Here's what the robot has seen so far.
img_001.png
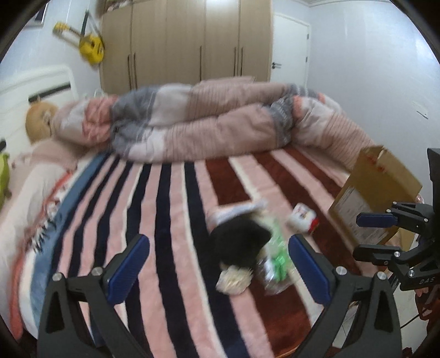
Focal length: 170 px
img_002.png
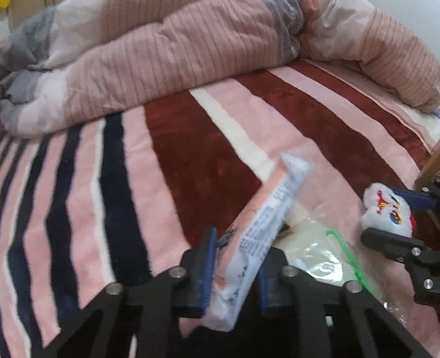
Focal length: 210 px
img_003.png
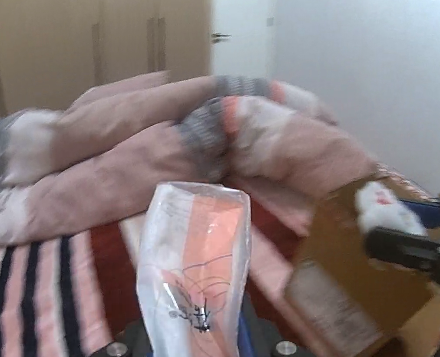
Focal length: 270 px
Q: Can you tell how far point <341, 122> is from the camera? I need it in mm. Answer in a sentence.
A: The distance from the camera to point <341, 122> is 2337 mm.
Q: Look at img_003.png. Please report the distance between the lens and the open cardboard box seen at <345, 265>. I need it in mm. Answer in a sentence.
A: The open cardboard box seen at <345, 265> has a depth from the camera of 232 mm.
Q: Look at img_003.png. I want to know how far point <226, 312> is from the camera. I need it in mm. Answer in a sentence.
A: Point <226, 312> lies at roughly 94 mm from the camera.
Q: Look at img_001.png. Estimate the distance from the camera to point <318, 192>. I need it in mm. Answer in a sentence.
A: In camera coordinates, point <318, 192> has a depth of 384 mm.
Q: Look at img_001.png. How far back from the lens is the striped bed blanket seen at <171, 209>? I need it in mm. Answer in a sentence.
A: The distance between the camera and the striped bed blanket seen at <171, 209> comes out to 354 mm.
